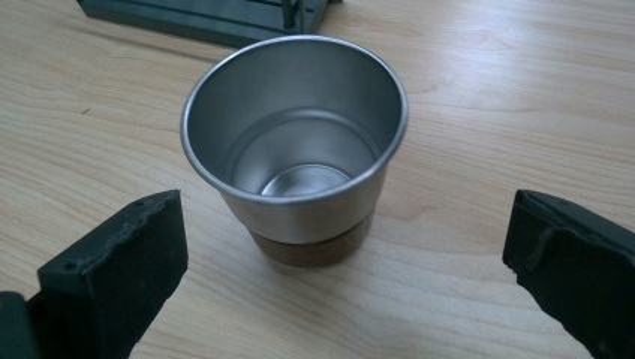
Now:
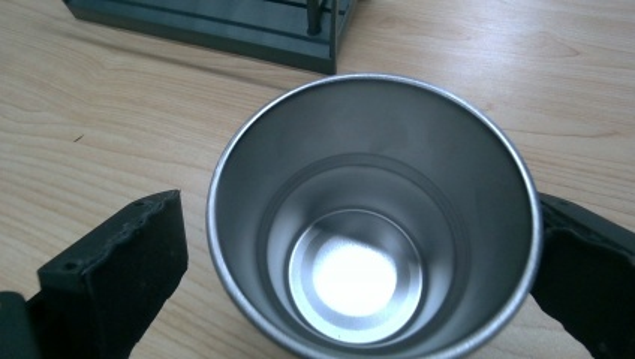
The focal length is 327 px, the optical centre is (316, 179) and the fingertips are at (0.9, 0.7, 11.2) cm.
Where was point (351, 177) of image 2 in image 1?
[306, 131]
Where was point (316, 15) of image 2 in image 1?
[290, 13]
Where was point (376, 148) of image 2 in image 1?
[321, 102]
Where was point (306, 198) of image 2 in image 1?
[271, 148]
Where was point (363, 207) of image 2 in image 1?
[318, 162]
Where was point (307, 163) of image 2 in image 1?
[268, 113]
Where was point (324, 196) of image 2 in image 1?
[286, 151]
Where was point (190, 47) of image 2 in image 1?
[185, 40]
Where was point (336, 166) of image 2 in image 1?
[292, 119]
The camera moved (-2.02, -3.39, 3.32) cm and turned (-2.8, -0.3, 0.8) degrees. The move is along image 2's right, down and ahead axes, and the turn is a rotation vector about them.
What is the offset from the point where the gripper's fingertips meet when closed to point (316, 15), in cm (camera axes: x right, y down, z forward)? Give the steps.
In image 1: (290, 13)
Lens distortion: small
With the camera's turn undone = (290, 13) rotated by (2.8, 0.3, -0.8) degrees = (289, -7)
Parallax in x = 289 - 316 = -27 px
Pixels from centre = 289 - 316 = -27 px
Depth = (focal length * move right - pixels from centre * move ahead) / parallax = (327 * (-2.02) - (-27) * 3.32) / (-27) = (-660.54 - (-89.64)) / (-27) = -570.9 / (-27) = 21.1 cm
Right of the camera = (x - centre x) * depth / focal length = (316 - 316) * 21.1 / 327 = 0.0 cm
Down from the camera = (y - centre y) * depth / focal length = (15 - 179) * 21.1 / 327 = -10.6 cm
From the fingertips = (right, down, depth) - fingertips = (0.0, -10.6, 21.1) - (0.9, 0.7, 11.2) = (-0.9, -11.3, 9.9) cm
Between the fingers? no
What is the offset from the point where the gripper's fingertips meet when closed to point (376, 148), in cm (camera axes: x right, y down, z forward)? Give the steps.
In image 1: (321, 102)
Lens distortion: small
With the camera's turn undone = (321, 102) rotated by (2.8, 0.3, -0.8) degrees = (322, 85)
Parallax in y = 85 - 148 = -63 px
Pixels from centre = 85 - 179 = -94 px
Depth = (focal length * move down - pixels from centre * move ahead) / parallax = (327 * (-3.39) - (-94) * 3.32) / (-63) = (-1108.53 - (-312.08)) / (-63) = -796.45 / (-63) = 12.6 cm
Right of the camera = (x - centre x) * depth / focal length = (376 - 316) * 12.6 / 327 = 2.3 cm
Down from the camera = (y - centre y) * depth / focal length = (148 - 179) * 12.6 / 327 = -1.2 cm
From the fingertips = (right, down, depth) - fingertips = (2.3, -1.2, 12.6) - (0.9, 0.7, 11.2) = (1.4, -1.9, 1.4) cm
Between the fingers? no
